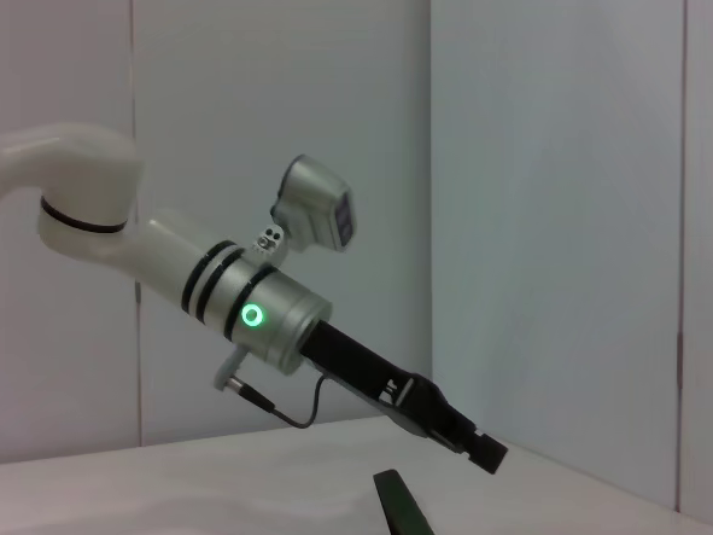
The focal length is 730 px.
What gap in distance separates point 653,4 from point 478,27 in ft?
0.788

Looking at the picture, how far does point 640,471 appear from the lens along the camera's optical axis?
1.988ft

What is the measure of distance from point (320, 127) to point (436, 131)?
0.144 meters

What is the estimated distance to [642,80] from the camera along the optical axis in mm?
587

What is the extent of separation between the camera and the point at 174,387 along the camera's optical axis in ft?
2.579

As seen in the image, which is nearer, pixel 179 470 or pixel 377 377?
pixel 377 377

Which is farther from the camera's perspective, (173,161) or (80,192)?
(173,161)

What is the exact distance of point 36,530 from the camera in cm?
56.0

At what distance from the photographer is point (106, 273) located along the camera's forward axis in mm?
743

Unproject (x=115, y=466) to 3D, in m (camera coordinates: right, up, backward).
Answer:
(-0.229, -0.190, -0.705)

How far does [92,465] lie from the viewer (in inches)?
27.87

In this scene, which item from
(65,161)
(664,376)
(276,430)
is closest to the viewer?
(65,161)

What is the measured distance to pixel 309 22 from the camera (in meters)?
0.810

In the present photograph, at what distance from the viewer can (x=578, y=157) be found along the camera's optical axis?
654 mm

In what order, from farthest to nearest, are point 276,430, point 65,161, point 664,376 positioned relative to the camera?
point 276,430
point 664,376
point 65,161

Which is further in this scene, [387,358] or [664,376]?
[387,358]

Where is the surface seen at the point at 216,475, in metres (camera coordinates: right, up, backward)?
(-0.130, -0.193, -0.685)

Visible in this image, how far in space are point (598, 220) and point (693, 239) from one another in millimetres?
97

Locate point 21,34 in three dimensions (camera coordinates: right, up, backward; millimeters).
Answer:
(-309, 215, -691)

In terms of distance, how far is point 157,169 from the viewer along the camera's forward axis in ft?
2.471

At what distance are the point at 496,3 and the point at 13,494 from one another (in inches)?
25.58

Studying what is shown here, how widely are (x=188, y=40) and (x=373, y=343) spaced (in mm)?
399

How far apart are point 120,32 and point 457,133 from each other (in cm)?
36.8
